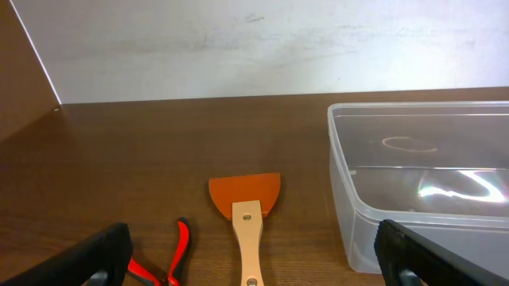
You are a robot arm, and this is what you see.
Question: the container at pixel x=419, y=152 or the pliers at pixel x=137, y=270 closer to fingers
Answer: pliers

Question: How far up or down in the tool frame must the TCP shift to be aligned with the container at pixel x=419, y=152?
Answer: down 3.5 inches

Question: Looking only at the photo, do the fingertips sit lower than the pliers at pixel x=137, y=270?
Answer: no

